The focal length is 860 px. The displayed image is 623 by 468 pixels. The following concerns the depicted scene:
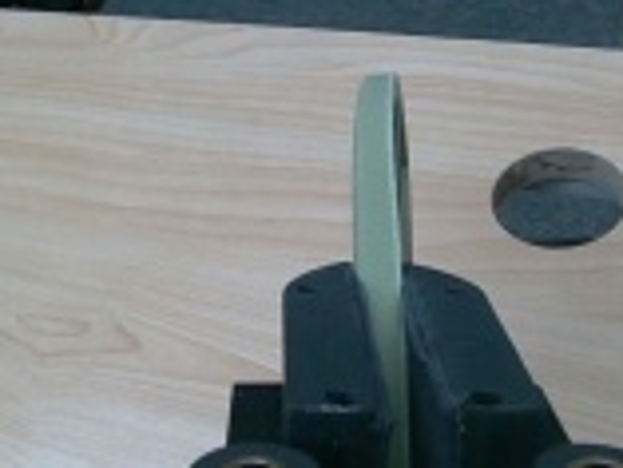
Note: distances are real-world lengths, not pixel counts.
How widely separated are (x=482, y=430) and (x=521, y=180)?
0.916 ft

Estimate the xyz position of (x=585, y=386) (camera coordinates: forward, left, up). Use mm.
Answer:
(276, -88, -49)

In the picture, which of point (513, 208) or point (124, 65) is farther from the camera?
point (124, 65)

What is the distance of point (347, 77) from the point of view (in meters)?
0.400

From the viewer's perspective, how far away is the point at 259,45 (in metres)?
0.430

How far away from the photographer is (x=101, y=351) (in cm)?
33.0

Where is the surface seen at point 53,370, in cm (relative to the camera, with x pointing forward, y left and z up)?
(33.0, 10.0, -5.3)

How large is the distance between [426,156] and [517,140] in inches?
1.45

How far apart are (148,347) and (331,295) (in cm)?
23.5

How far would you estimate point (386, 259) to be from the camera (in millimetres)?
111

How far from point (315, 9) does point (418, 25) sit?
0.618 feet

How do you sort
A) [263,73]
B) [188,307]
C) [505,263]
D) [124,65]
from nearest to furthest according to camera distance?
[505,263], [188,307], [263,73], [124,65]

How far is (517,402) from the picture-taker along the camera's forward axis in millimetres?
78

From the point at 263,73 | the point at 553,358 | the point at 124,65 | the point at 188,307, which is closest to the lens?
the point at 553,358

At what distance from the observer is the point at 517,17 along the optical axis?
1312 mm

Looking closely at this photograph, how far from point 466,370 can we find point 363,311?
0.017 m

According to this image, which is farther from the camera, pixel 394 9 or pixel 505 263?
pixel 394 9

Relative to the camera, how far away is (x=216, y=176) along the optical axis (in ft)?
1.240

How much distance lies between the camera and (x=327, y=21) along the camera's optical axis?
1415 millimetres

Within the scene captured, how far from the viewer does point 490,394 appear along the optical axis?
0.080 meters

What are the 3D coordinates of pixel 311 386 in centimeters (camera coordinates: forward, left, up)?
(8.2, 0.0, -1.5)

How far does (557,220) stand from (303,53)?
154 millimetres

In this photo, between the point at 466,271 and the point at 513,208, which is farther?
the point at 513,208
